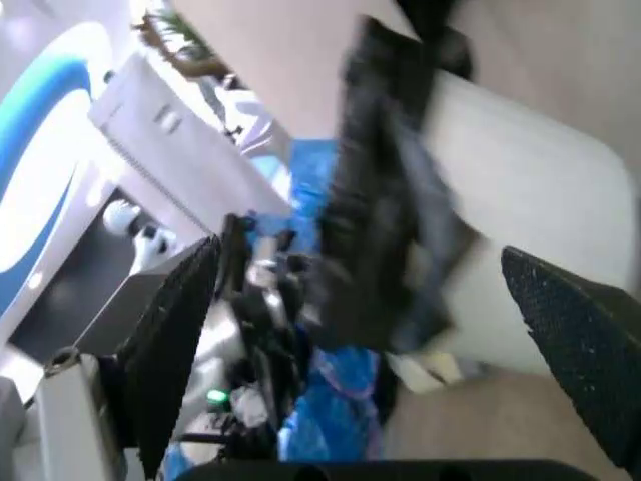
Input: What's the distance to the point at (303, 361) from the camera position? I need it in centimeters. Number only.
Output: 81.9
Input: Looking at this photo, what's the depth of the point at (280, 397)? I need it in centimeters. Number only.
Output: 80.4
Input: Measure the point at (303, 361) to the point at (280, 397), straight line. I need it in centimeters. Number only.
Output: 8.6
